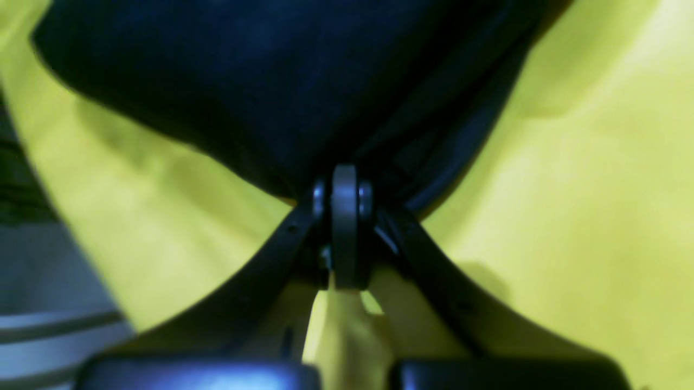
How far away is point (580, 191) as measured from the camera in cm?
11.1

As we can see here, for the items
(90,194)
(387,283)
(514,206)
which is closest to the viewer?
(387,283)

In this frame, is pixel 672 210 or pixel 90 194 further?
pixel 90 194

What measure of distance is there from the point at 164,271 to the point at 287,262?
12.0 cm

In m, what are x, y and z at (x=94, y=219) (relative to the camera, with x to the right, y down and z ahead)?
(-0.147, 0.014, 0.171)

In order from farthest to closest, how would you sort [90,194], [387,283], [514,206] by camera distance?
[90,194] > [514,206] > [387,283]

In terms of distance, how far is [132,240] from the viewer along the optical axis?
0.531 ft

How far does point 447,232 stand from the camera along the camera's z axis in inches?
4.72

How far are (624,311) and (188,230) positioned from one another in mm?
188

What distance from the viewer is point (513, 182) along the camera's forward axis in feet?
0.388

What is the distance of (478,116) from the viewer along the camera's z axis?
0.113m

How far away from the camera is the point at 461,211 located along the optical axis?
0.119 m

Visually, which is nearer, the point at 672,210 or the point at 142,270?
the point at 672,210

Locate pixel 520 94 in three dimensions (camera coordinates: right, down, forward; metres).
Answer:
(0.068, -0.040, 0.116)

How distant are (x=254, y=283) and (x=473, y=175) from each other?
9.1 cm

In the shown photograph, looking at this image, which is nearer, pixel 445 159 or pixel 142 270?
pixel 445 159

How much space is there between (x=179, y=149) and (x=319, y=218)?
114mm

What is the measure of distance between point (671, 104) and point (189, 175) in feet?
0.690

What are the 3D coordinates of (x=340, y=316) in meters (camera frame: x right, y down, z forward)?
(-0.003, 0.053, 0.130)

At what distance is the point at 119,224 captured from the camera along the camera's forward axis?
0.166 m

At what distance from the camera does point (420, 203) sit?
0.374 ft

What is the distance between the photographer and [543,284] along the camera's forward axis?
0.363 ft

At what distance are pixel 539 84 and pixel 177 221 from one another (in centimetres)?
18.0
